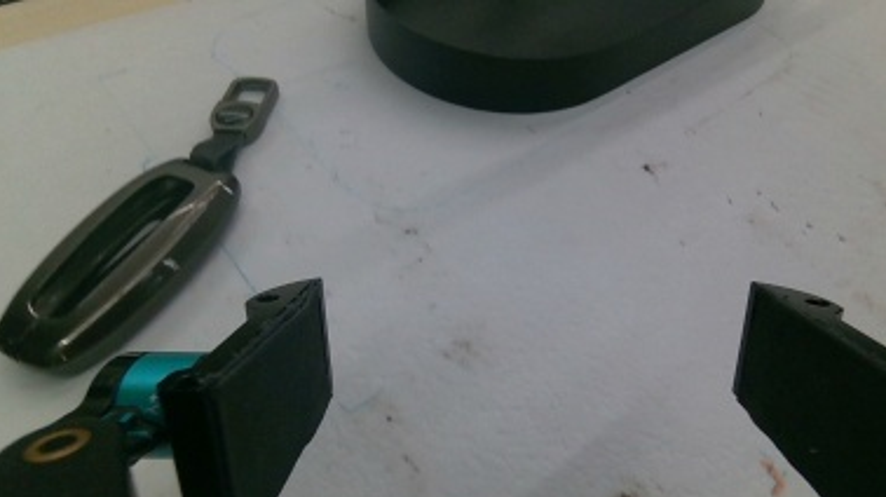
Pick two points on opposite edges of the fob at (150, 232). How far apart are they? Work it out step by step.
Real size: about 13.1 cm
Opposite edges: (24, 359), (266, 117)
Apparent size = sqrt((266 - 24)^2 + (359 - 117)^2) = 342 px
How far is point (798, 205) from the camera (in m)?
0.234
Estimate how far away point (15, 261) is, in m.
0.182
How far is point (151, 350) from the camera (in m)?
0.168
